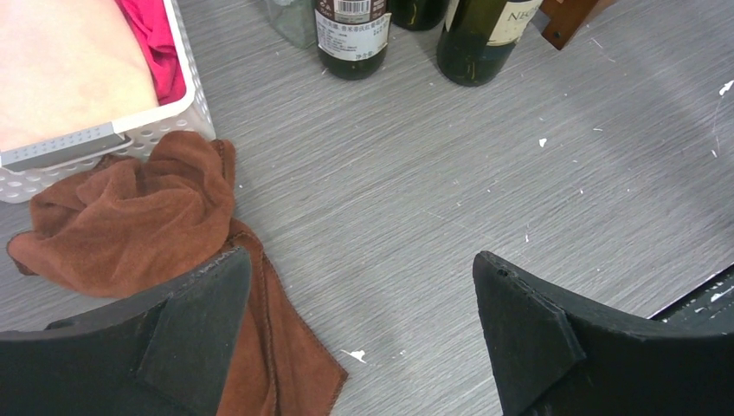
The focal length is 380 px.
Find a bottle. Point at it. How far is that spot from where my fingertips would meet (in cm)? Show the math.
Where the fingertips would meet: pixel (360, 255), depth ~ 14.9 cm
Bottle: pixel (352, 21), depth ~ 31.2 cm
Forward = object depth - fingertip depth = 31.2 - 14.9 = 16.3 cm
Right of the fingertips ~ -0.9 cm
Down from the fingertips ~ -17.7 cm
Straight-line distance = sqrt(forward**2 + right**2 + down**2) = sqrt(16.3**2 + (-0.9)**2 + (-17.7)**2) = 24.1 cm
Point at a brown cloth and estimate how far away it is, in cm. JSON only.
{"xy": [133, 221], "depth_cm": 27.6}
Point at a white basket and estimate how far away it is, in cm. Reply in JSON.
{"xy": [128, 136], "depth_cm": 29.6}
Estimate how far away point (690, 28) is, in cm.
43.8
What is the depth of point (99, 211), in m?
0.269
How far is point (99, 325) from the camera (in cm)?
7.2
